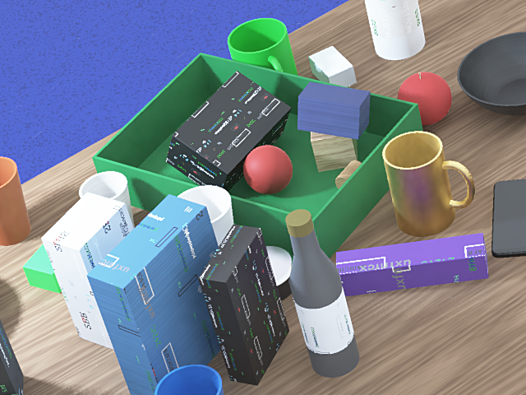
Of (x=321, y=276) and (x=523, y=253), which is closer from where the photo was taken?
(x=321, y=276)

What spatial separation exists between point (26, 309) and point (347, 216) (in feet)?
1.465

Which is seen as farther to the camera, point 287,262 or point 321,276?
point 287,262

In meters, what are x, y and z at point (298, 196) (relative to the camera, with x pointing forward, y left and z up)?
(2.449, -0.049, 0.002)

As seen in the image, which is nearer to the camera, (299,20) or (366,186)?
(366,186)

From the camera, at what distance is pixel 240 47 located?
8.743ft

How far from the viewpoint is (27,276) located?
241.7 centimetres

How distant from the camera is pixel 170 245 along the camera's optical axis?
2.113 metres

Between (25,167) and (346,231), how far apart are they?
163.2 cm

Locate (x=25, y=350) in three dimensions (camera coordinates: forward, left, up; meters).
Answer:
(2.329, 0.310, -0.199)

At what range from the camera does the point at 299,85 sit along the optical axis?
254.9cm

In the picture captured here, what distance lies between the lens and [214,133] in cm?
245.6

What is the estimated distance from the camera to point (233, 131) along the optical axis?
2465 mm

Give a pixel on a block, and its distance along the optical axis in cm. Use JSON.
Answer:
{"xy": [334, 110], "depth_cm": 241.7}

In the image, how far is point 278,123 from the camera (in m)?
2.498

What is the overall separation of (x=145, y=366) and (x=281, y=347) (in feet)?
0.601

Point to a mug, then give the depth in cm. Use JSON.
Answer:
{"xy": [422, 183], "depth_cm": 227.8}

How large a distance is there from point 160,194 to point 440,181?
403mm

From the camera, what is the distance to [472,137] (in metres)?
2.472
